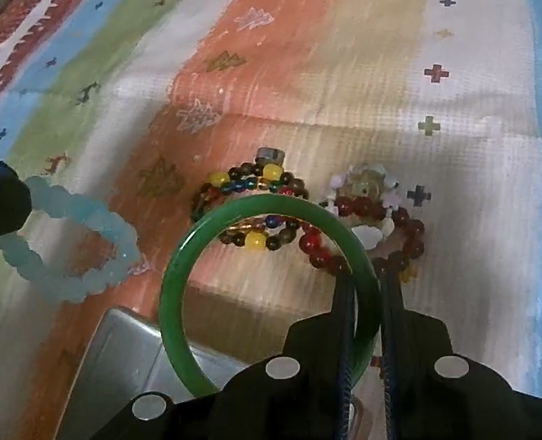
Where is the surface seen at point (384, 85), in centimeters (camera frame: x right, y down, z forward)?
(8.9, -10.8, 32.4)

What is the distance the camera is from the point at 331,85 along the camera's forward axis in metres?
0.338

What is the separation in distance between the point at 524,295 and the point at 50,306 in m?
0.330

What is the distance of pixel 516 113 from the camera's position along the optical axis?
10.96 inches

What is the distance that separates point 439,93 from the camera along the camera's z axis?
12.05 inches

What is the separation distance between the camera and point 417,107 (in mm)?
304

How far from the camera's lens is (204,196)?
31.3 centimetres

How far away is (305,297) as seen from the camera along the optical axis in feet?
0.864

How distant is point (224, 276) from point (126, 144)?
0.520 feet

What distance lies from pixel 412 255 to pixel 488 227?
2.08 inches

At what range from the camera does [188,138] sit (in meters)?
0.346

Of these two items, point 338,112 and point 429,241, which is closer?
point 429,241

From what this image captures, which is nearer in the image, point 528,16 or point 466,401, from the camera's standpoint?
point 466,401

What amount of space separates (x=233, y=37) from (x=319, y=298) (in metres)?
0.274

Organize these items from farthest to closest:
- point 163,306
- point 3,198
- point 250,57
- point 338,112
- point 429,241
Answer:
point 250,57
point 338,112
point 429,241
point 163,306
point 3,198

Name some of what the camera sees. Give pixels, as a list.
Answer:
- green bangle [179, 286]

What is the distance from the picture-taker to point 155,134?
356mm

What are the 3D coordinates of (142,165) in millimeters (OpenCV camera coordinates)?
(-107, -42, 341)
